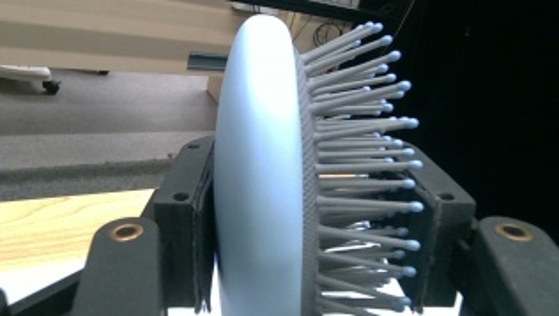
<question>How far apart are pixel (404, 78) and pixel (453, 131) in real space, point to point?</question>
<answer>Straight-line distance, pixel (404, 78) to pixel (453, 131): 244 mm.</answer>
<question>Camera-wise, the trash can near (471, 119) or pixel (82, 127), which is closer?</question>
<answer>I can't find the trash can in this picture.</answer>
